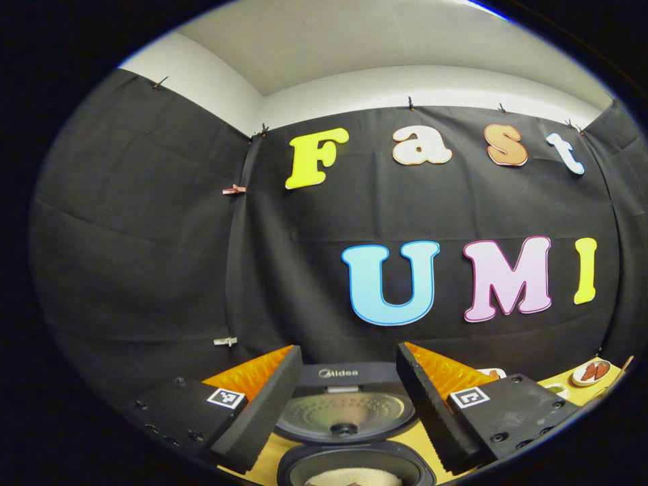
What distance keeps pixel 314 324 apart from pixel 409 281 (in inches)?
14.43

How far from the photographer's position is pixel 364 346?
2.050 feet

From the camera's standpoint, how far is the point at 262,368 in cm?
10.2

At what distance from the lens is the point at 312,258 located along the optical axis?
79.4cm

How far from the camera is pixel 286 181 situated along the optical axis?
929 millimetres

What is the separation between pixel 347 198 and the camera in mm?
800

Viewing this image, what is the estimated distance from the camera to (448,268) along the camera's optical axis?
0.587 meters

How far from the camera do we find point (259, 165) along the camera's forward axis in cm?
100.7

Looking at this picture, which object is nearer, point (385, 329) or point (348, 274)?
point (385, 329)

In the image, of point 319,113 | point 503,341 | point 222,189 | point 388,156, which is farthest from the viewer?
point 319,113

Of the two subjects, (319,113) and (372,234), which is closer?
(372,234)

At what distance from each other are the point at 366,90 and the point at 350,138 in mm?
483

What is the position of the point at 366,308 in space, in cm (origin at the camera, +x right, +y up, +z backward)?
(13.6, -24.1, -66.1)

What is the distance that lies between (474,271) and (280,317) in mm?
712

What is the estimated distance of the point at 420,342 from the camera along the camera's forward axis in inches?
21.88

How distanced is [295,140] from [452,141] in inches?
29.32

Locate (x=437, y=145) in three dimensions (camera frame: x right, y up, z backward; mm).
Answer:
(437, 451, -694)

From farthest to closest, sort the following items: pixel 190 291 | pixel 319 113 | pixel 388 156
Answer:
pixel 319 113 > pixel 388 156 > pixel 190 291

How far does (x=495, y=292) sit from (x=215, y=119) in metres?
1.433

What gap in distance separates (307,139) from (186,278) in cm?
87.8

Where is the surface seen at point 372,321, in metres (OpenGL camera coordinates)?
(0.153, -0.288, -0.639)

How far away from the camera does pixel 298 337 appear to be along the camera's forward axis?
0.722 meters

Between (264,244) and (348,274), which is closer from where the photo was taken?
(348,274)
